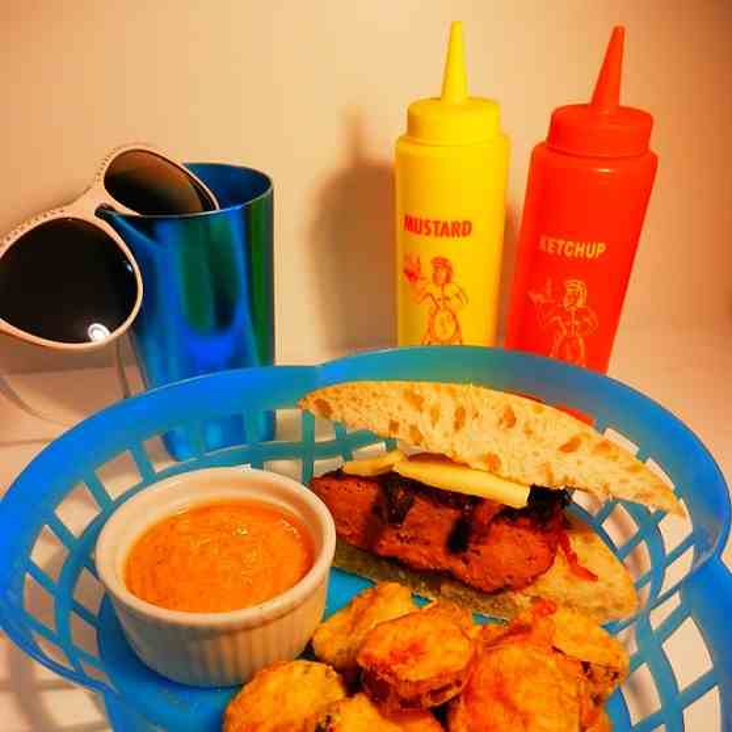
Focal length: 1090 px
Q1. Longest side of the grilled meat patty — how long? Measure in m. Round it. Number only.
A1. 0.10

Q2. In this picture, how far from the camera is the red squeeze bottle at [581, 223]? Measure in m. Round it. Number only.
A2. 0.46

Q3. Compared to 0.036 metres, is the red squeeze bottle at [581, 223] wider? Return a boolean.
A3. True

Q4. What is the longest dimension of the blue plastic cup? Measure in m. Round it. Number only.
A4. 0.12

Q5. how big is the toasted bread top slice at [496, 437] lengthwise
Measure in m. Round it. Number only.
A5. 0.15

